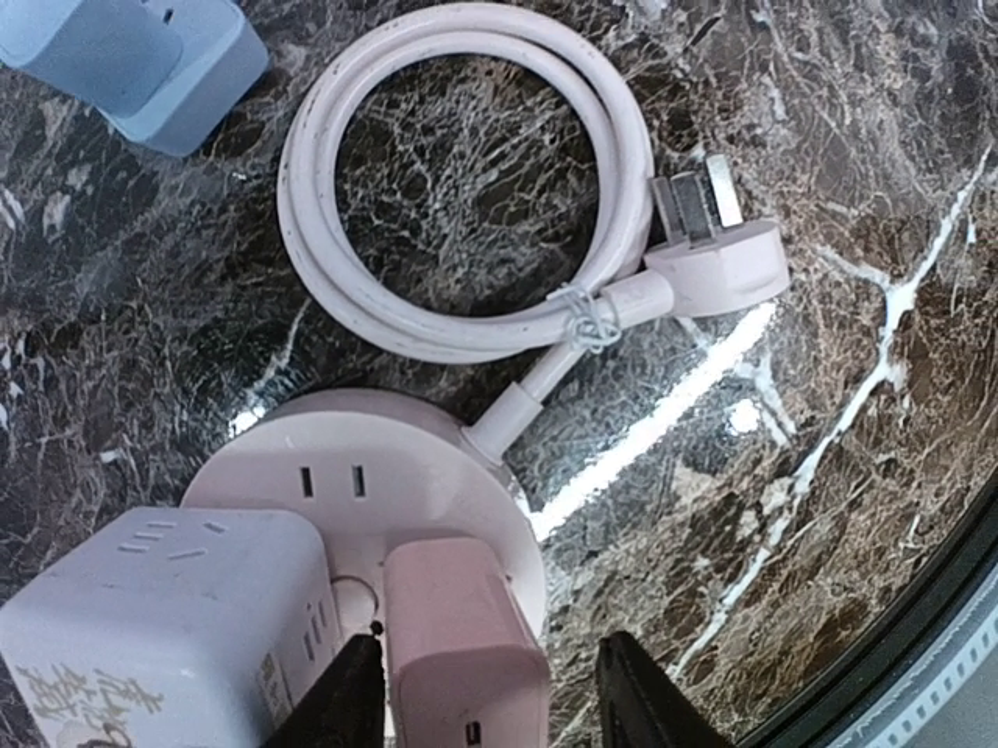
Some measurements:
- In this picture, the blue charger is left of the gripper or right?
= left
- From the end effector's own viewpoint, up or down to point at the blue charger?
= up
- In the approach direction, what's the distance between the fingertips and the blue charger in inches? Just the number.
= 2.3
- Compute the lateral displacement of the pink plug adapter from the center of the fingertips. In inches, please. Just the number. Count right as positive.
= -0.2
